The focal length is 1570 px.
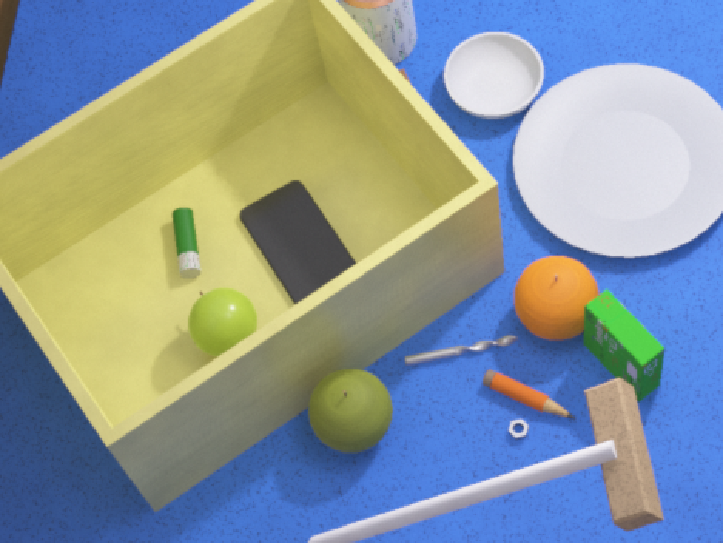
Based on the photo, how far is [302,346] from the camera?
53.80 inches

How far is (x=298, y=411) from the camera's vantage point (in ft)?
4.793

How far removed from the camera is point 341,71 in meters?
1.556

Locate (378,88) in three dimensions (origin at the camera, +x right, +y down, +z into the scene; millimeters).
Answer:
(16, -171, 1473)

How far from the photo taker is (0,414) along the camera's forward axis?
1503 millimetres

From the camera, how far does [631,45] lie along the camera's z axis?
1.610m

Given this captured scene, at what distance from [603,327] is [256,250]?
0.365 meters

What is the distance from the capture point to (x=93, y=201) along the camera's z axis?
154.0 cm

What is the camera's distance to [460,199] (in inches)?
53.35

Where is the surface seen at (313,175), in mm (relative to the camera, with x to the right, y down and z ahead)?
(-48, -97, 1580)

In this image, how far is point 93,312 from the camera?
1.538 meters

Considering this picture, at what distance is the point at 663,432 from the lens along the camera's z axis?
4.645 feet

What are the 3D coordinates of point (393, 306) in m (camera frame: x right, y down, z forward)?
(0.029, 0.031, 1.416)
